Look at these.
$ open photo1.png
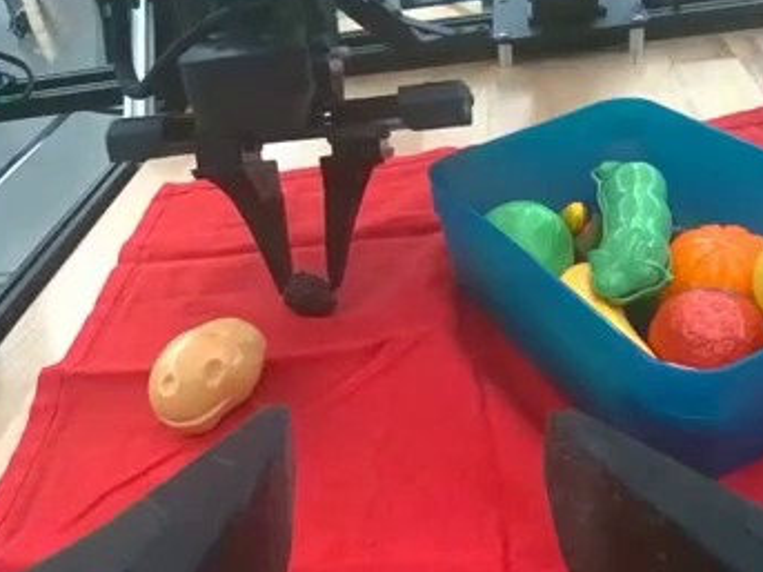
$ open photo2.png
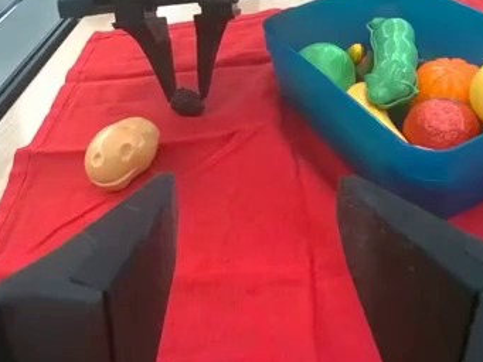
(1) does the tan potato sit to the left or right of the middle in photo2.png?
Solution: left
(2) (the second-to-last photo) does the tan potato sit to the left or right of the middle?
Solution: left
